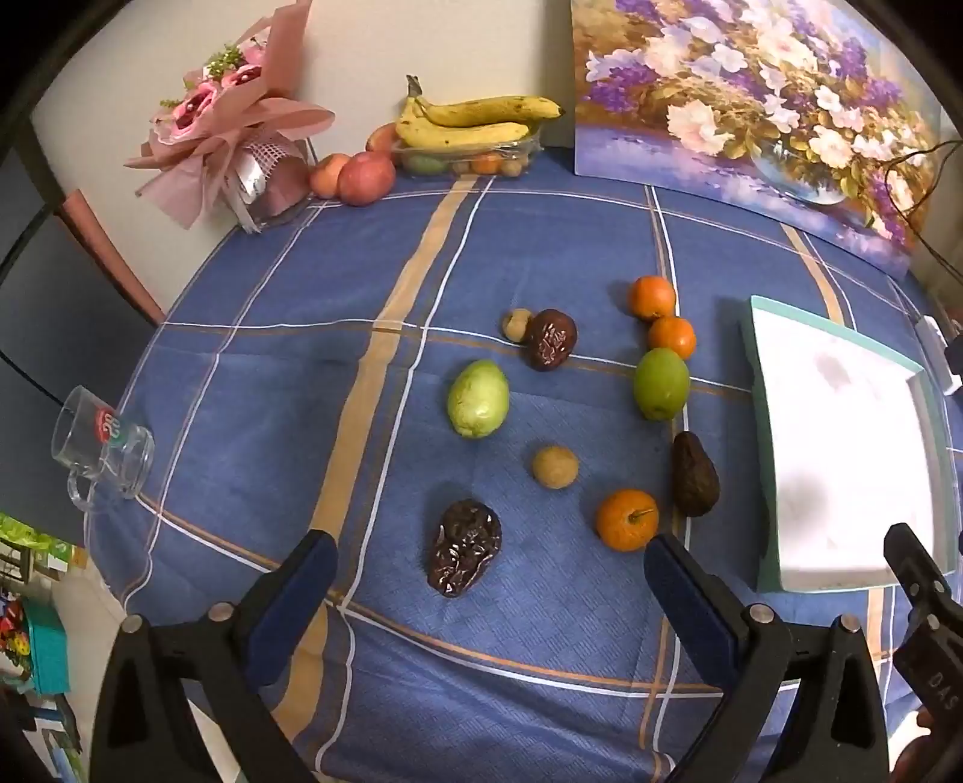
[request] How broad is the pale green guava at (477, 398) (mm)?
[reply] 39 millimeters
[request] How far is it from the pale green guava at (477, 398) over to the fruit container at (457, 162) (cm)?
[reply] 36.0 centimeters
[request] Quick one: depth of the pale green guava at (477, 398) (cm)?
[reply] 21.9 centimeters
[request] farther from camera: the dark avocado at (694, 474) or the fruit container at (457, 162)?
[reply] the fruit container
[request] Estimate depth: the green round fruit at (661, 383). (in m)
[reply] 0.210 meters
